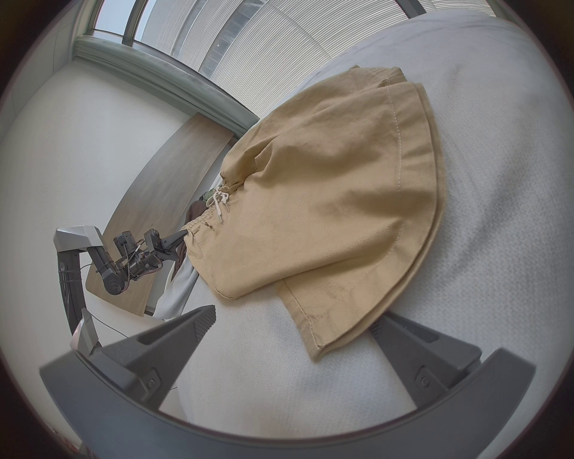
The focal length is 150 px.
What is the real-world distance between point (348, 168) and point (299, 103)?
0.207m

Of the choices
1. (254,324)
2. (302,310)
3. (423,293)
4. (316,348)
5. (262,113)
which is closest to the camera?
(423,293)

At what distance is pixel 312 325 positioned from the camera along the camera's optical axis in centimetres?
8.5

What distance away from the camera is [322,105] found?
0.187 m

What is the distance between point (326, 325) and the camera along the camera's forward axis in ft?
0.260

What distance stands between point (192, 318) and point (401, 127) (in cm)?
16.4

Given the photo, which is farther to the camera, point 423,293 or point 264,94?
point 264,94

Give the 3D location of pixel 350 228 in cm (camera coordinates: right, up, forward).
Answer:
(4.2, 0.1, 9.7)

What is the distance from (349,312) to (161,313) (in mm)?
474

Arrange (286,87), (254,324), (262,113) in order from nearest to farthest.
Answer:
(254,324)
(286,87)
(262,113)

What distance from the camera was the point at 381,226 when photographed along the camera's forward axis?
8.1 centimetres

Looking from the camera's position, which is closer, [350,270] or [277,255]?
[350,270]

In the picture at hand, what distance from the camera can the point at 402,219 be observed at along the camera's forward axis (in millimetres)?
71

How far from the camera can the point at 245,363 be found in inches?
4.24

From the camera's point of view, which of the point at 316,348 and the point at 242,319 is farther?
the point at 242,319

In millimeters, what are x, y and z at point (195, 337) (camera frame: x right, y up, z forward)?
(-48, -57, 64)

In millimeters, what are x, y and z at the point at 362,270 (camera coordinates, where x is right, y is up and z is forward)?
(42, -23, 79)

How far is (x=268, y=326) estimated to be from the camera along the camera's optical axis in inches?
4.38

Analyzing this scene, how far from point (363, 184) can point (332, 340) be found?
0.097m

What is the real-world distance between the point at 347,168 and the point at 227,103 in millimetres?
1345

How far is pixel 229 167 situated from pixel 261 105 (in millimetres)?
1080

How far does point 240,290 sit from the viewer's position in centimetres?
15.2

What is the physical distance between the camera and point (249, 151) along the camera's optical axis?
26.3 centimetres
